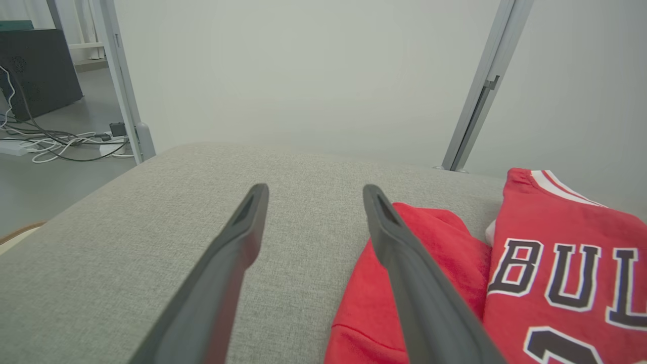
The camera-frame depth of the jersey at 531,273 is 17.7 centimeters.
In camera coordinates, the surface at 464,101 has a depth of 62.7 centimeters.
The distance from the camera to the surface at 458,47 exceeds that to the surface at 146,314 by 39.0 centimeters.
